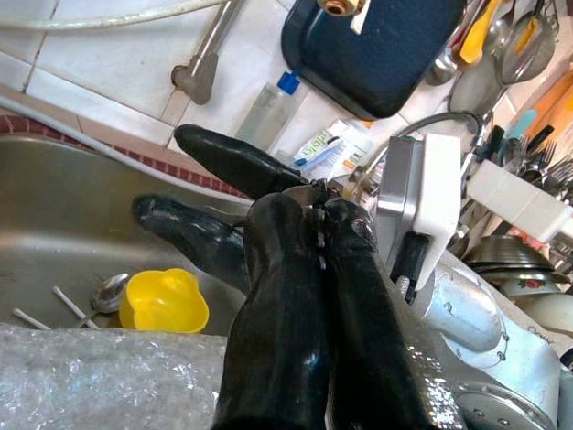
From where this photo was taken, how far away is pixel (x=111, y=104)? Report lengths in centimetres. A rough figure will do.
Roughly 49 cm.
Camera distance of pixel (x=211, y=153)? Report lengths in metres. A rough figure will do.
Roughly 0.20 m.
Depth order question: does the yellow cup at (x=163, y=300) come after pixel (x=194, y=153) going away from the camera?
Yes.
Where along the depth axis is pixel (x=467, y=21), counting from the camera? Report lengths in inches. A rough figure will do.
Roughly 26 in.
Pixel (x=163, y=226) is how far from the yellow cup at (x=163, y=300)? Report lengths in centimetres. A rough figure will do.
Roughly 36 cm.
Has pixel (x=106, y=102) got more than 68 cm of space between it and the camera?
No.
